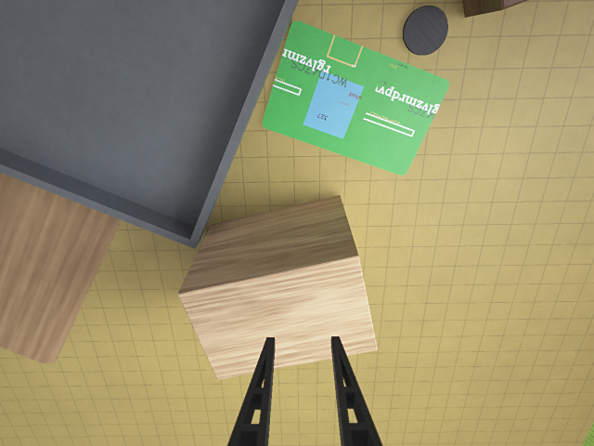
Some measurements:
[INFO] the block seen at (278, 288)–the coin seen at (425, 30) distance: 5.6 in
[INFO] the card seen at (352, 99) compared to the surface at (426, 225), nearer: the card seen at (352, 99)
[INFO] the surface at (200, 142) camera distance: 7.8 in
